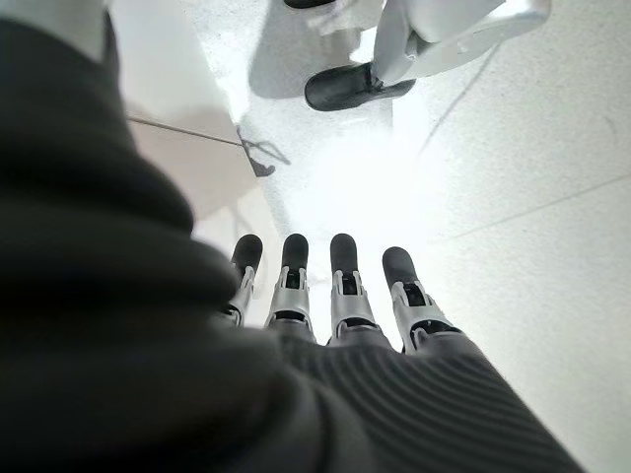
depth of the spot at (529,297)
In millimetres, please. 564 mm
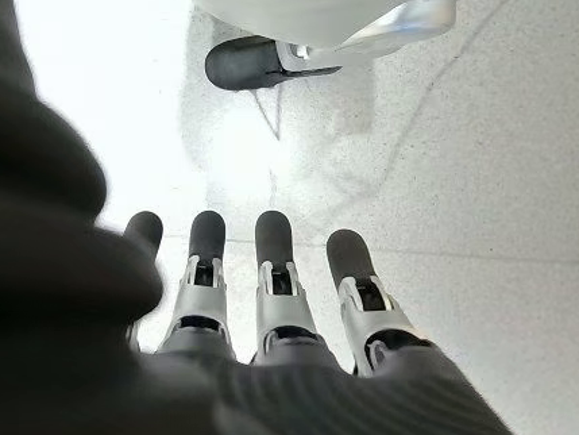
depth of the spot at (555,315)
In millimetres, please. 649 mm
